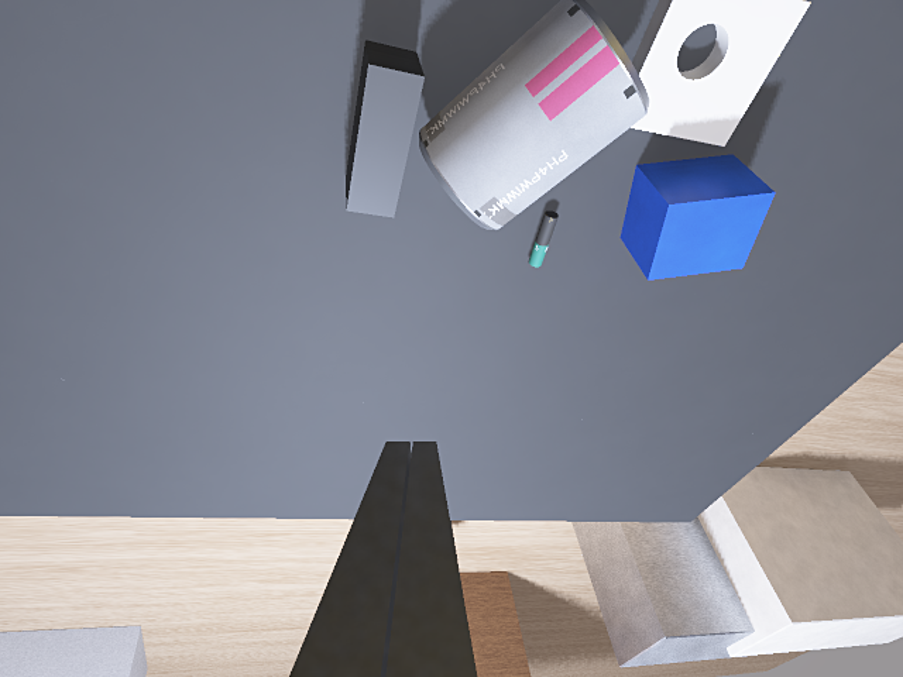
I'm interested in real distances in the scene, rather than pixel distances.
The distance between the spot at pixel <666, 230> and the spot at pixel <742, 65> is 10 cm.
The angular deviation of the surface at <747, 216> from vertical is 90°.
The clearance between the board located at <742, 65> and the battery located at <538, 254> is 7 cm.
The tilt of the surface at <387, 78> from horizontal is 0°.
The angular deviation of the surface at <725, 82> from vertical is 90°.
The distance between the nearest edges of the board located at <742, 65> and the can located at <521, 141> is 1 cm.
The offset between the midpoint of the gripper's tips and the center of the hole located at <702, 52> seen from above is 20 cm.
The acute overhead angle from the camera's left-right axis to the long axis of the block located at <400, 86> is 75°.
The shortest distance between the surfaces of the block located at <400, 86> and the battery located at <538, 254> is 11 cm.
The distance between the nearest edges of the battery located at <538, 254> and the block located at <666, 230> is 5 cm.
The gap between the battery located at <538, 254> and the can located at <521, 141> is 5 cm.
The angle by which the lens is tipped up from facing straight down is 46°.
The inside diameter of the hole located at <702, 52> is 3 cm.
